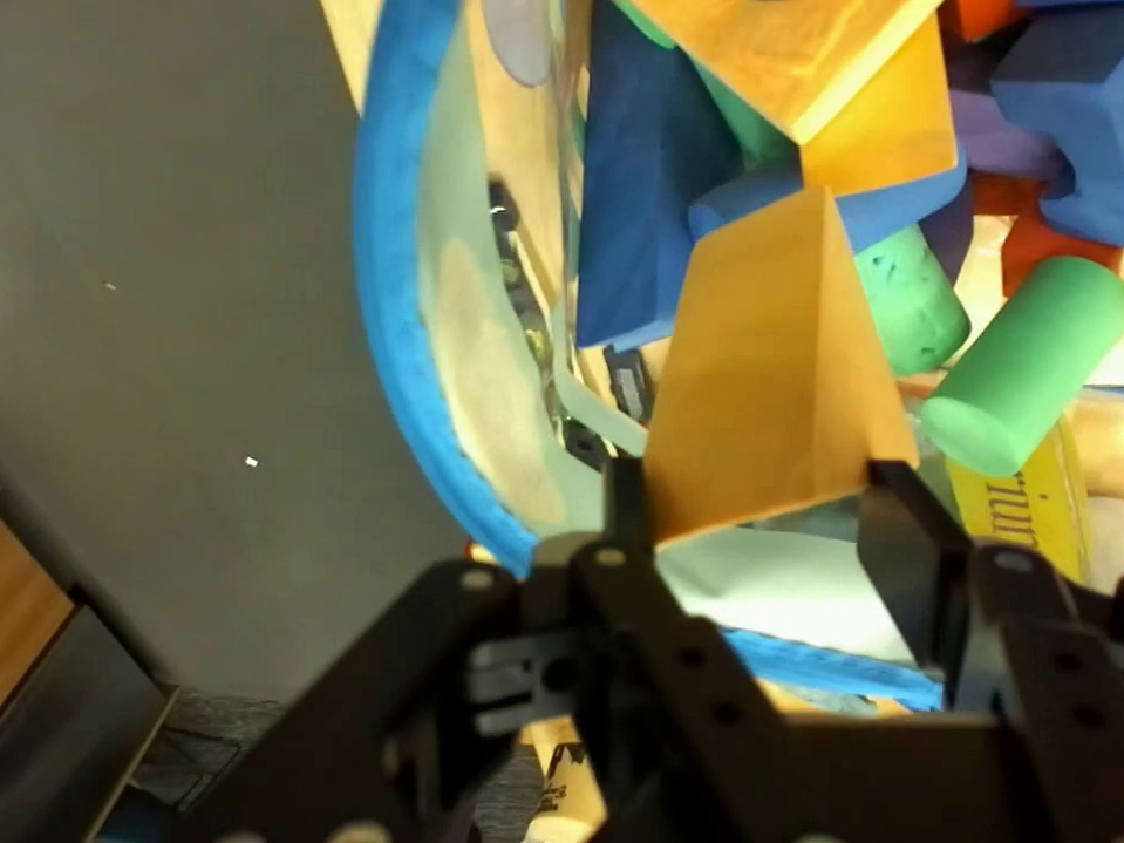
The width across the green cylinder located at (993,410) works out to 1.4 in.
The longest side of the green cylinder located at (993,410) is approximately 3.2 in.
